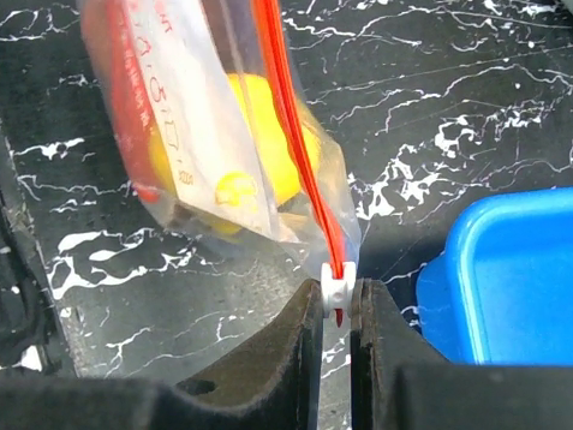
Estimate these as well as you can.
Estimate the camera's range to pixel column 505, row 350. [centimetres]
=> approx. 40.8 centimetres
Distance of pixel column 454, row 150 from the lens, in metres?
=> approx. 0.435 metres
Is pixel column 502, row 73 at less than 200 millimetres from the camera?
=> no
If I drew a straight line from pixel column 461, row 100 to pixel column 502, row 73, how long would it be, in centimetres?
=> approx. 5.4 centimetres
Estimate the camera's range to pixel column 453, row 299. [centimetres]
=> approx. 28.1 centimetres
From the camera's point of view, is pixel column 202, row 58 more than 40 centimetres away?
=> no
